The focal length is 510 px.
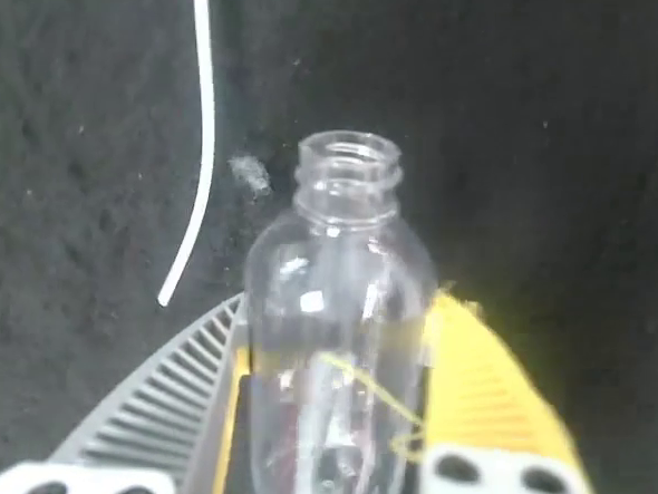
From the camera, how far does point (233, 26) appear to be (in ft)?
0.48

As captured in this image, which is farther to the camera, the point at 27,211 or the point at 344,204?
the point at 27,211

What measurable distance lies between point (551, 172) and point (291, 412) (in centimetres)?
10.8

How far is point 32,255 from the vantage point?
0.554 feet

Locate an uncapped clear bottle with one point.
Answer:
(345, 233)

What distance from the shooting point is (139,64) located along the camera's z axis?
0.490ft

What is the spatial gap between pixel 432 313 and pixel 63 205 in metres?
0.12

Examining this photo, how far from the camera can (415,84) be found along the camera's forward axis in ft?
0.50

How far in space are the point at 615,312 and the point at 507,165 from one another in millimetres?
66

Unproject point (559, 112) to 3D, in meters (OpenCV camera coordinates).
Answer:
(0.070, -0.041, 0.155)

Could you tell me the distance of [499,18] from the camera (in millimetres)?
147

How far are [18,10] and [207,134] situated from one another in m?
0.06

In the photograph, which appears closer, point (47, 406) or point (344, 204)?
point (344, 204)

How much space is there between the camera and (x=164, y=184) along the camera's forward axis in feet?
0.53

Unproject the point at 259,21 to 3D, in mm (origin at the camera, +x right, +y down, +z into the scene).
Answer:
(-20, -65, 146)

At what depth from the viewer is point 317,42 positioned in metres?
0.15

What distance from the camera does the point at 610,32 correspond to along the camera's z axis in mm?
148
